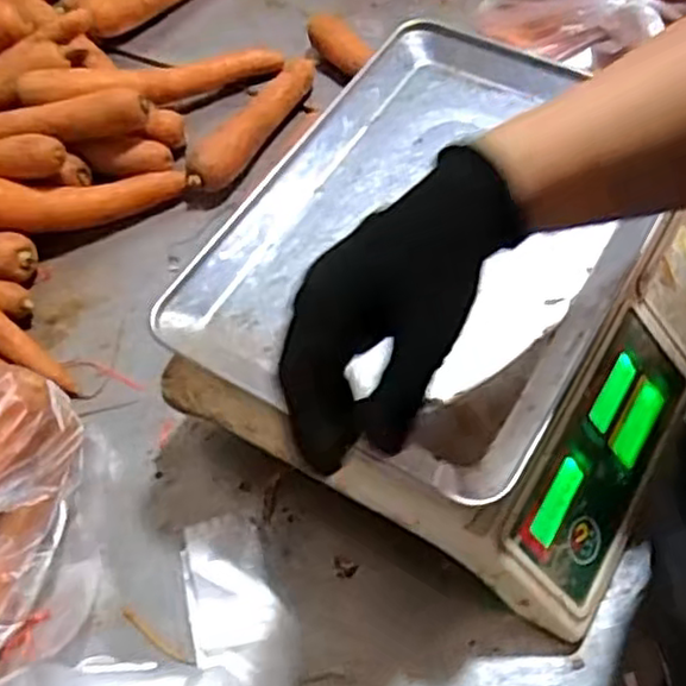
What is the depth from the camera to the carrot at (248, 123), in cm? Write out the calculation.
Edges: (314, 63), (192, 185)
Physical span across the view ≈ 15.3 cm
Span in pixels = √((314 - 192)² + (185 - 63)²) = 173 px
Focal length ≈ 800 px
Depth = focal length × physical span / span in pixels = 800 × 15.3 / 173 = 70.8 cm
